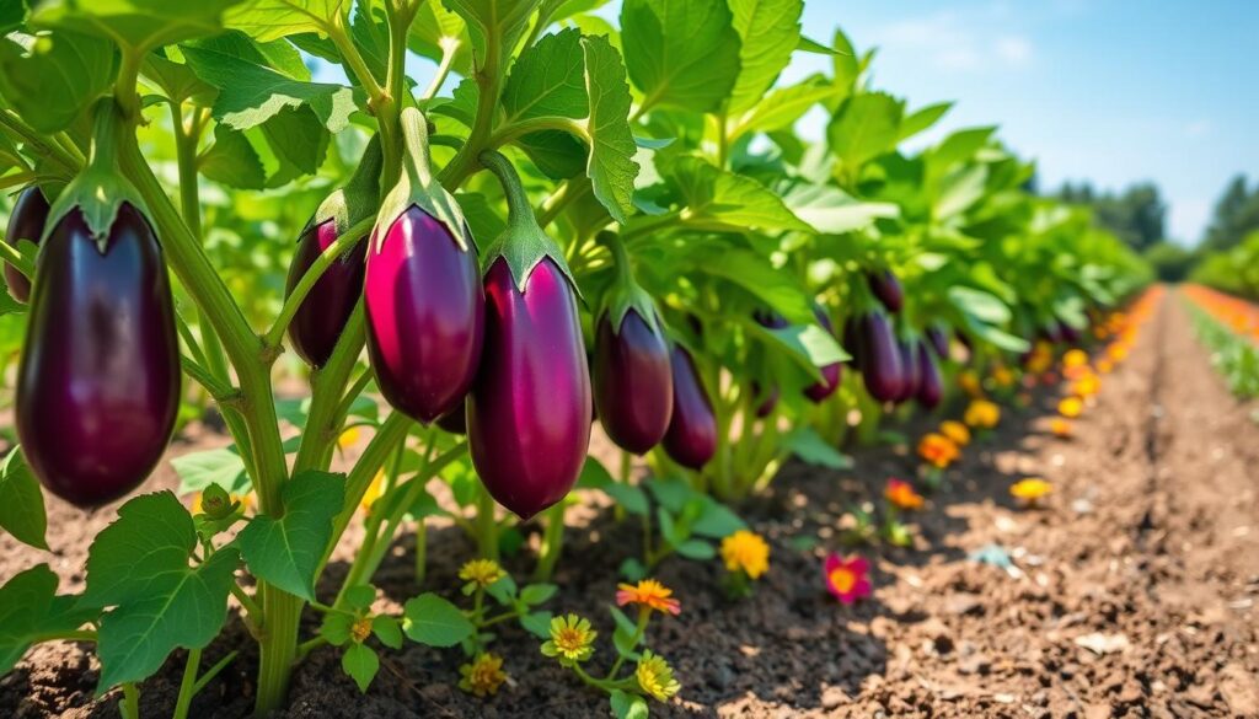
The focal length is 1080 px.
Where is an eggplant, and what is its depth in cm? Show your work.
Location: (97, 359)
Endpoints: (90, 505), (122, 203)
Apparent span = sqrt((122 - 90)^2 + (505 - 203)^2) = 304 px
Real span: about 14.2 cm
Distance from the camera = focal length * real span / apparent span = 1080 * 14.2 / 304 = 50.4 cm
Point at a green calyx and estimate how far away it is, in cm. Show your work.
Location: (98, 182)
Endpoints: (97, 251), (117, 105)
Apparent span = sqrt((117 - 97)^2 + (251 - 105)^2) = 147 px
Real span: about 7.3 cm
Distance from the camera = focal length * real span / apparent span = 1080 * 7.3 / 147 = 53.6 cm
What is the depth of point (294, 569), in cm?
63.1
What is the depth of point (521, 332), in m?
0.598
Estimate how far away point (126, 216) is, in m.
0.531
